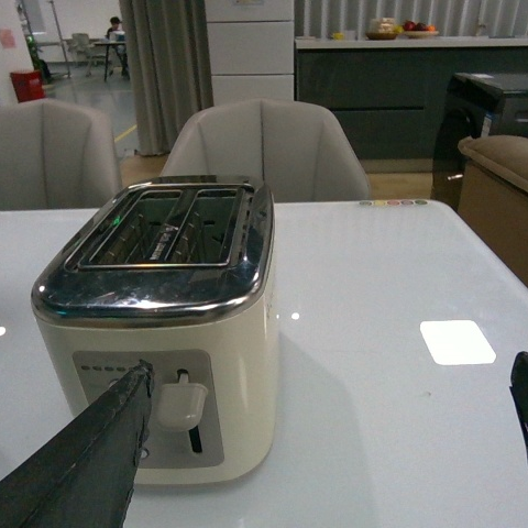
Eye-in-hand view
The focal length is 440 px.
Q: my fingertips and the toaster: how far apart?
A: 17.4 cm
